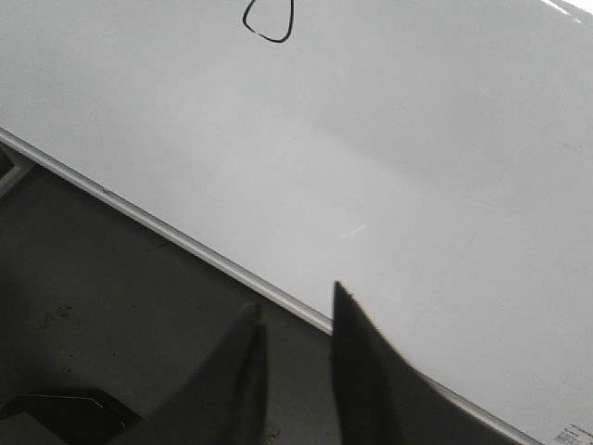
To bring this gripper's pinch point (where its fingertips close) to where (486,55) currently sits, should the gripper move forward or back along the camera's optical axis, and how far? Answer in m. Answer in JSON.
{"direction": "forward", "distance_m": 0.195}

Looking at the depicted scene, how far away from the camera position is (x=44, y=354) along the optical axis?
107.1cm

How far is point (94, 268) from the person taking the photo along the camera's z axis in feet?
3.856

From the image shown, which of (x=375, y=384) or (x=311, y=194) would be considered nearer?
(x=375, y=384)

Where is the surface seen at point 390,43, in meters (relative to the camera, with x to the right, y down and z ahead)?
(0.070, -0.122, 0.332)

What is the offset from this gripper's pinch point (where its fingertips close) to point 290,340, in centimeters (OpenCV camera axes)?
(-1.1, 28.5, 100.7)

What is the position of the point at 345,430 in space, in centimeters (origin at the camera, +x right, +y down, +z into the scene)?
(1.2, 5.1, 10.8)

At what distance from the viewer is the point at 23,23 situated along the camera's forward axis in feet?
1.504

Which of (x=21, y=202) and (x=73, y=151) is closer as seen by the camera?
(x=73, y=151)

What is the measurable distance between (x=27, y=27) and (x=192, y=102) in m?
0.195

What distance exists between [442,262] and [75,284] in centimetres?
103.1

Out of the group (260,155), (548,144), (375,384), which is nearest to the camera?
(375,384)

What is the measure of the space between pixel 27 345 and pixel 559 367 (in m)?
1.108

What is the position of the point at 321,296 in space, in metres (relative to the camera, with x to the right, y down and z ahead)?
(0.027, 0.083, 0.451)

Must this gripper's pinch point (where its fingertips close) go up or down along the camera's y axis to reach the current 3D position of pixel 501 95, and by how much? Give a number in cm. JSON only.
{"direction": "up", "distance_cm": 11.2}

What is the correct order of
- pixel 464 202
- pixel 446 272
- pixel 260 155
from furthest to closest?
1. pixel 260 155
2. pixel 446 272
3. pixel 464 202

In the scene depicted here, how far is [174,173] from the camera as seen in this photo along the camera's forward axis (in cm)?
46.0

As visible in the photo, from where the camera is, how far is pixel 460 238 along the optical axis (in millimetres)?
371

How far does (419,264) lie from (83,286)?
3.281 ft

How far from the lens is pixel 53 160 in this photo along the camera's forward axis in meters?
0.519

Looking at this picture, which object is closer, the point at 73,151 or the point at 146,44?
the point at 146,44

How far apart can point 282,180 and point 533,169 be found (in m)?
0.201

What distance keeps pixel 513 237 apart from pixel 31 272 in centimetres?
116.2

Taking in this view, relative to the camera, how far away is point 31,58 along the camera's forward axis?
47.2 cm

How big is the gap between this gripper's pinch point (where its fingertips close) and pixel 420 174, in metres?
0.272

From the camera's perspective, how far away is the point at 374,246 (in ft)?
1.328

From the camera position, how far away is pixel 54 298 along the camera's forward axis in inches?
44.64
